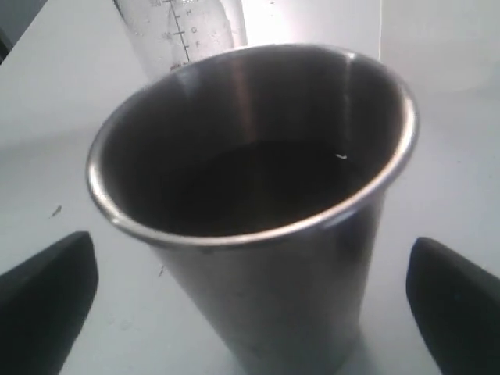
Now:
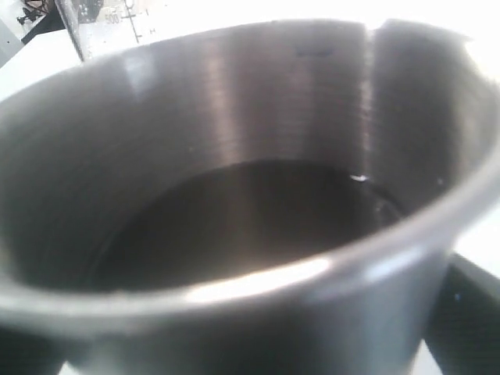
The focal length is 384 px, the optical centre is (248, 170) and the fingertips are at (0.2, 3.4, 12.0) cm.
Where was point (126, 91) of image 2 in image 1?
[181, 95]
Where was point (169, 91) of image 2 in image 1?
[208, 95]
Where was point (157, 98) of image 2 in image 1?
[201, 98]
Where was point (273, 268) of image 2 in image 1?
[281, 226]
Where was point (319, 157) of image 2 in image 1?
[313, 138]
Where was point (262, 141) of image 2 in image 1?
[275, 129]
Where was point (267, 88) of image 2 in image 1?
[279, 92]
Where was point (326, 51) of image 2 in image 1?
[316, 69]
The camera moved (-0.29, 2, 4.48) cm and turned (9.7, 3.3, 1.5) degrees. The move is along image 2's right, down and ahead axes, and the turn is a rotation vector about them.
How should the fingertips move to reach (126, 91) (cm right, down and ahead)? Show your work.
In image 1: (181, 95)
Lens distortion: small
With the camera's turn undone = (181, 95) rotated by (-9.7, -3.3, -1.5) degrees = (158, 163)
Disparity in y = 163 - 91 = 72 px
Pixels from centre = 163 - 170 = -7 px
Depth = (focal length · move down - pixels from centre · move ahead) / disparity = (384 · 2 - (-7) · 4.48) / 72 = (768 - (-31.36)) / 72 = 799.36 / 72 = 11.1 cm
Right of the camera = (x - centre x) · depth / focal length = (126 - 248) · 11.1 / 384 = -3.5 cm
Down from the camera = (y - centre y) · depth / focal length = (91 - 170) · 11.1 / 384 = -2.3 cm
From the fingertips = (right, down, depth) - fingertips = (-3.5, -2.3, 11.1) - (0.2, 3.4, 12.0) = (-3.7, -5.7, -0.9) cm
Between the fingers? no
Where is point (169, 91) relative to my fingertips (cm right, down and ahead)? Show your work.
In image 1: (208, 95)
Lens distortion: small
With the camera's turn undone = (208, 95) rotated by (-9.7, -3.3, -1.5) degrees = (185, 162)
Disparity in y = 162 - 91 = 71 px
Pixels from centre = 162 - 170 = -8 px
Depth = (focal length · move down - pixels from centre · move ahead) / disparity = (384 · 2 - (-8) · 4.48) / 71 = (768 - (-35.84)) / 71 = 803.84 / 71 = 11.3 cm
Right of the camera = (x - centre x) · depth / focal length = (169 - 248) · 11.3 / 384 = -2.3 cm
Down from the camera = (y - centre y) · depth / focal length = (91 - 170) · 11.3 / 384 = -2.3 cm
From the fingertips = (right, down, depth) - fingertips = (-2.3, -2.3, 11.3) - (0.2, 3.4, 12.0) = (-2.5, -5.7, -0.7) cm
Between the fingers? no
